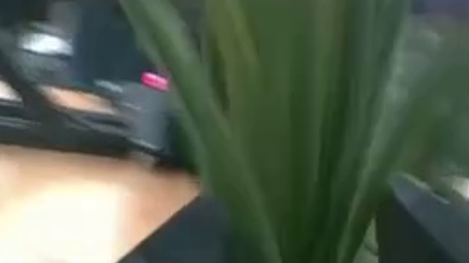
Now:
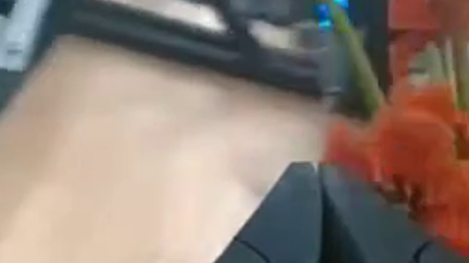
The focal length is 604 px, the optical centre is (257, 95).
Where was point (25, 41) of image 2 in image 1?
out of view
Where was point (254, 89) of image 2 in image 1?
[57, 158]
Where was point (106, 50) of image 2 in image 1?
out of view
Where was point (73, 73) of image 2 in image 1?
out of view
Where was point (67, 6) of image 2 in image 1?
out of view
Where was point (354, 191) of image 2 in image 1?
on the gripper
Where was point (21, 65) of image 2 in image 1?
out of view
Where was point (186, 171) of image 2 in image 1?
out of view
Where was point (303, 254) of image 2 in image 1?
on the gripper
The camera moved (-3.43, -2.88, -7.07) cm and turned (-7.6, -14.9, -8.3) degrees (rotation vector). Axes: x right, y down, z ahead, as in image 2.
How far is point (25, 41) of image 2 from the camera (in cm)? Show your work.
Match in image 1: out of view, so can't triangulate
Depth ≈ 55.6 cm
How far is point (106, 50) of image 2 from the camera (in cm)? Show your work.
Match in image 1: out of view, so can't triangulate
Depth ≈ 63.6 cm
